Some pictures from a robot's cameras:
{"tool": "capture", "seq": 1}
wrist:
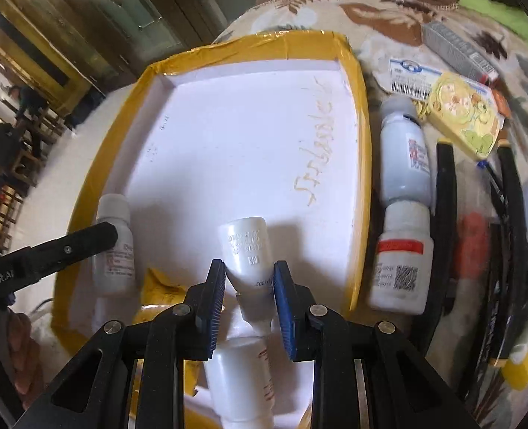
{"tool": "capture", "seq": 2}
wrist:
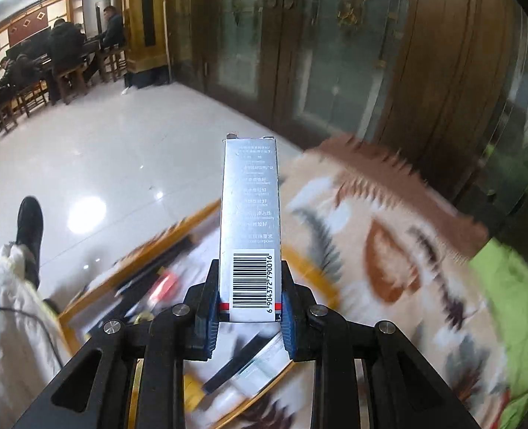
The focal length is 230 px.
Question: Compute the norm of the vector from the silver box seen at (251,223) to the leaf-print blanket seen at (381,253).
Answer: 30.8 centimeters

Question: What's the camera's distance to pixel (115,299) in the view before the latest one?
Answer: 15.5 centimeters

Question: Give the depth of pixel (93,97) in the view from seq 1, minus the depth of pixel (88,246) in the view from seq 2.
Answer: 92.1 centimeters

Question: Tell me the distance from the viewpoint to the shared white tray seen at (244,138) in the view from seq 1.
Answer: 17.4 centimeters

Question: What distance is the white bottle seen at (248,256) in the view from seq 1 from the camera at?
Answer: 10.8 centimeters

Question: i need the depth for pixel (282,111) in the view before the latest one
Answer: 17.4 centimeters

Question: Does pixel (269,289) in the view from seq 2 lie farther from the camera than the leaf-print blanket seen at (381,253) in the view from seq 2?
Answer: No

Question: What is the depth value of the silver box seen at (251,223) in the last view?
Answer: 10.9 centimeters

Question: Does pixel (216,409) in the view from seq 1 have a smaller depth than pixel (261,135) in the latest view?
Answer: Yes

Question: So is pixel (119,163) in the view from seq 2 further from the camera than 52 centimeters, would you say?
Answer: Yes

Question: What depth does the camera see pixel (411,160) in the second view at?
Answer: 80.6 centimeters

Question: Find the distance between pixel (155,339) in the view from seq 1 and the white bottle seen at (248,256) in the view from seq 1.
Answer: 5.9 centimeters

